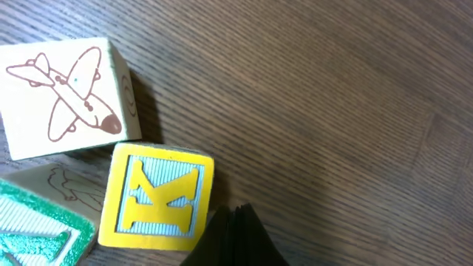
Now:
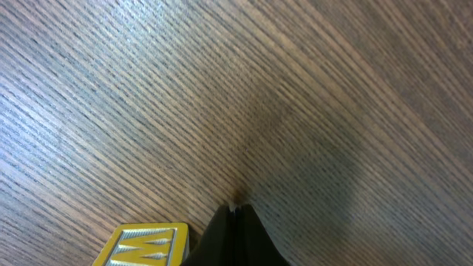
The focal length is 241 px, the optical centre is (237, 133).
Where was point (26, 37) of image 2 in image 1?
out of view
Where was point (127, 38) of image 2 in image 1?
out of view
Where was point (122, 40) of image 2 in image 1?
out of view
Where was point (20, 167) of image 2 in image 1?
out of view
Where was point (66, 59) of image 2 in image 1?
out of view
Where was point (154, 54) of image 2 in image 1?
out of view
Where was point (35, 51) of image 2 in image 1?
out of view
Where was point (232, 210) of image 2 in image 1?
on the gripper
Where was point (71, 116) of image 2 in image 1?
out of view
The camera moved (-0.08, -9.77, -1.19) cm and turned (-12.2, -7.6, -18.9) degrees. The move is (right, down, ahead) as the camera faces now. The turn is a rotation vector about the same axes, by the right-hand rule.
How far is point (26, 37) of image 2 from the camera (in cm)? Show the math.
Match in image 1: out of view, so can't triangulate
Estimated depth ≈ 8.2 cm
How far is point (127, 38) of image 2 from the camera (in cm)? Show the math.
Match in image 1: out of view, so can't triangulate
Estimated depth ≈ 8.5 cm
